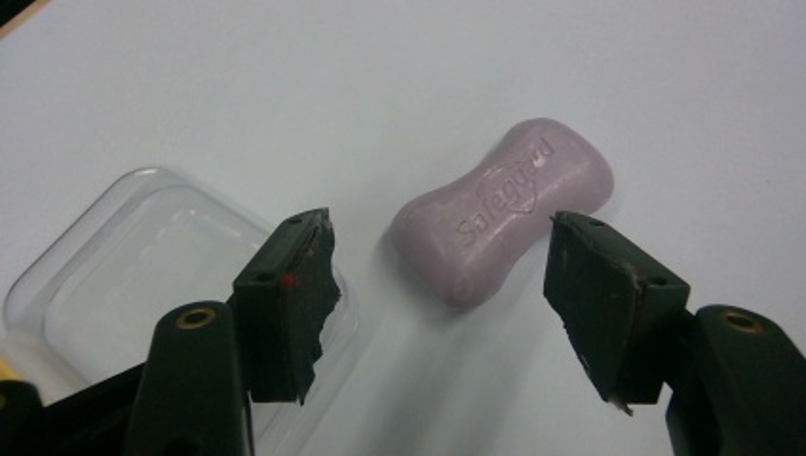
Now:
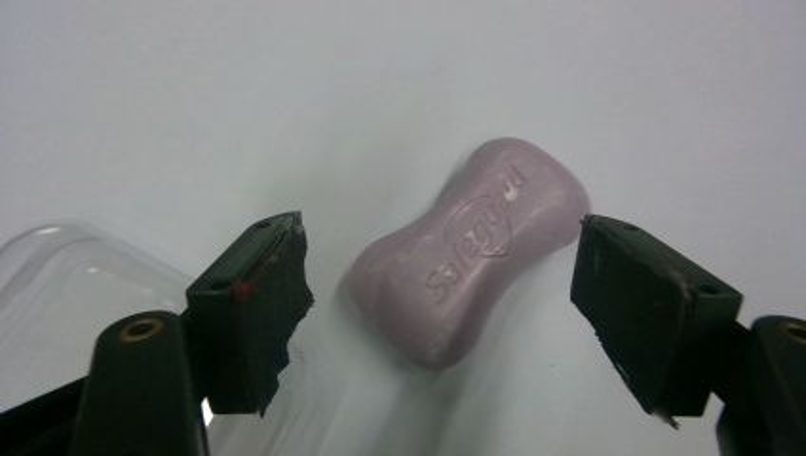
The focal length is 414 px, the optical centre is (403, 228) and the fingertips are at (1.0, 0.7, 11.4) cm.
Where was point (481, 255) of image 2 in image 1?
[508, 210]
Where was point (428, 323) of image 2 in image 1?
[456, 263]
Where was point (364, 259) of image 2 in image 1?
[406, 208]
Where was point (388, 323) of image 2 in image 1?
[421, 262]
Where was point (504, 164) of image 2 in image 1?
[535, 137]
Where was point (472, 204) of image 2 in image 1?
[503, 168]
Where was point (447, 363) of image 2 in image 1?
[472, 302]
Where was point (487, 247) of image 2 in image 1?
[514, 204]
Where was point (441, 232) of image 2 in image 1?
[474, 189]
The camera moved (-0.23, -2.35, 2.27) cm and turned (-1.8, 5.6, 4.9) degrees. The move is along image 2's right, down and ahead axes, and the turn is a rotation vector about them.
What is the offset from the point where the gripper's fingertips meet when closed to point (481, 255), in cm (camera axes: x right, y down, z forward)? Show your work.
In image 1: (508, 210)
Lens distortion: small
Without the rotation = (508, 210) rotated by (1.8, -5.6, -4.9) degrees = (464, 190)
Disparity in y = 190 - 255 = -65 px
Pixels from centre = 190 - 228 = -38 px
Depth = (focal length * move down - pixels from centre * move ahead) / disparity = (414 * (-2.35) - (-38) * 2.27) / (-65) = (-972.9 - (-86.26)) / (-65) = -886.64 / (-65) = 13.6 cm
Right of the camera = (x - centre x) * depth / focal length = (481 - 403) * 13.6 / 414 = 2.6 cm
Down from the camera = (y - centre y) * depth / focal length = (255 - 228) * 13.6 / 414 = 0.9 cm
Offset = (right, down, depth) - fingertips = (2.6, 0.9, 13.6) - (1.0, 0.7, 11.4) = (1.6, 0.2, 2.2) cm
Between the fingers? no
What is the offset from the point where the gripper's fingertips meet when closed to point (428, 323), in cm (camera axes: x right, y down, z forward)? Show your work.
In image 1: (456, 263)
Lens distortion: small
Without the rotation = (456, 263) rotated by (1.8, -5.6, -4.9) degrees = (417, 247)
Disparity in y = 247 - 323 = -76 px
Pixels from centre = 247 - 228 = 19 px
Depth = (focal length * move down - pixels from centre * move ahead) / disparity = (414 * (-2.35) - 19 * 2.27) / (-76) = (-972.9 - 43.13) / (-76) = -1016.03 / (-76) = 13.4 cm
Right of the camera = (x - centre x) * depth / focal length = (428 - 403) * 13.4 / 414 = 0.8 cm
Down from the camera = (y - centre y) * depth / focal length = (323 - 228) * 13.4 / 414 = 3.1 cm
Offset = (right, down, depth) - fingertips = (0.8, 3.1, 13.4) - (1.0, 0.7, 11.4) = (-0.2, 2.4, 2.0) cm
Between the fingers? no
